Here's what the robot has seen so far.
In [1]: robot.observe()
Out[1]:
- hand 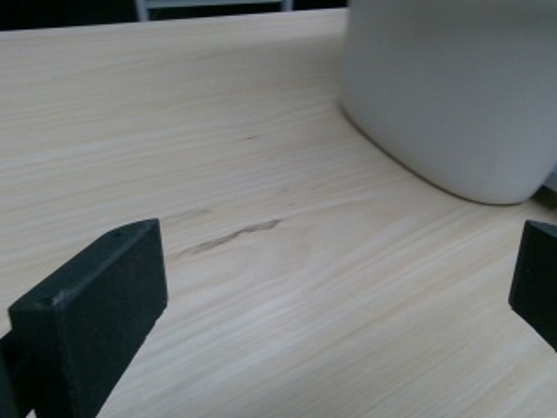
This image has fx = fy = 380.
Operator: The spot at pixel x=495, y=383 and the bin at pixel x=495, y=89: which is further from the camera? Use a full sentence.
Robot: Of the spot at pixel x=495, y=383 and the bin at pixel x=495, y=89, the more remote from the camera is the bin at pixel x=495, y=89.
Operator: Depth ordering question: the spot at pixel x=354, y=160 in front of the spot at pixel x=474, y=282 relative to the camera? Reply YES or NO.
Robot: NO.
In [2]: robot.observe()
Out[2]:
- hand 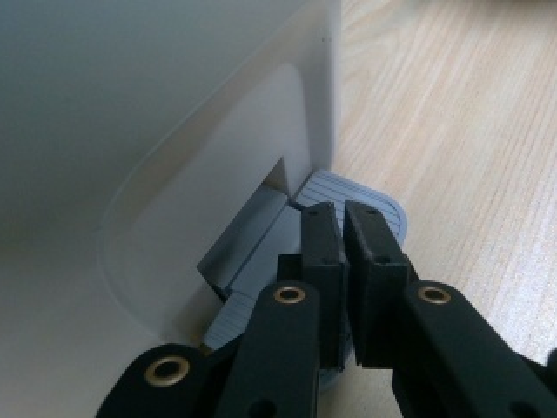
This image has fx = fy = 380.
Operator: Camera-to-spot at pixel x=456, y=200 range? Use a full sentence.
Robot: The scene depth at the spot at pixel x=456, y=200 is 13.1 cm.
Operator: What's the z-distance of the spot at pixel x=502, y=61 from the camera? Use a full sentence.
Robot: The spot at pixel x=502, y=61 appears at a camera distance of 16.8 cm.
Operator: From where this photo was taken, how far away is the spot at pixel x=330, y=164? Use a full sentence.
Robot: The spot at pixel x=330, y=164 has a depth from the camera of 13.1 cm.
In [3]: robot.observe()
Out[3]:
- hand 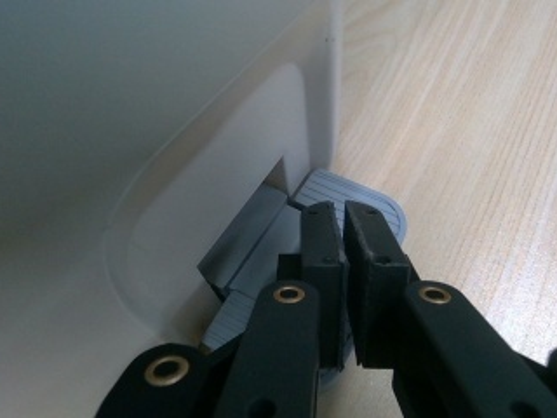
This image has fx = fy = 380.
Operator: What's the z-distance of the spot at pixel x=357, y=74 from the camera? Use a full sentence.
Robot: The spot at pixel x=357, y=74 sits 18.1 cm from the camera.
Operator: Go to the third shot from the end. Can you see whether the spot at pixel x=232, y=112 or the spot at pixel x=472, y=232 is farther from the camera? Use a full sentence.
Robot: Between the spot at pixel x=232, y=112 and the spot at pixel x=472, y=232, the more distant from the lens is the spot at pixel x=232, y=112.
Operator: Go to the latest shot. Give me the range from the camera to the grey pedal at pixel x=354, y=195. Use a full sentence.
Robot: The camera sees the grey pedal at pixel x=354, y=195 at a depth of 10.4 cm.
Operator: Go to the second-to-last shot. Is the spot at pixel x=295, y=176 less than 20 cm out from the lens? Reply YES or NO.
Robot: YES.
